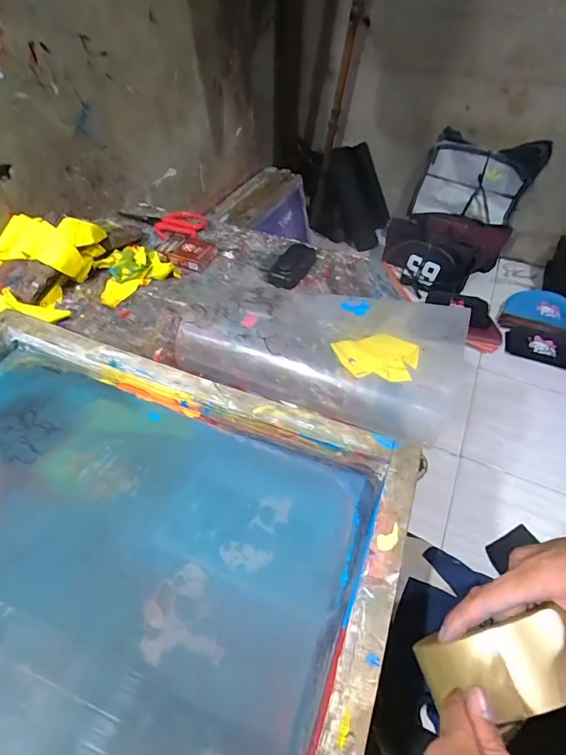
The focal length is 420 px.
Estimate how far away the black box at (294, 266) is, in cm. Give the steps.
Edge pixels: (307, 245), (275, 287)
True span across the view ≈ 8.8 cm
Span in pixels = √((307 - 275)² + (287 - 245)²) = 53 px
Distance from the camera = focal length · true span / span in pixels = 420 · 8.8 / 53 = 69.7 cm
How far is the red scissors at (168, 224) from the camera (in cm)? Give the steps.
Edge pixels: (123, 217), (202, 215)
True span across the view ≈ 14.9 cm
Span in pixels = √((202 - 123)² + (217 - 215)²) = 79 px
Distance from the camera = focal length · true span / span in pixels = 420 · 14.9 / 79 = 79.2 cm
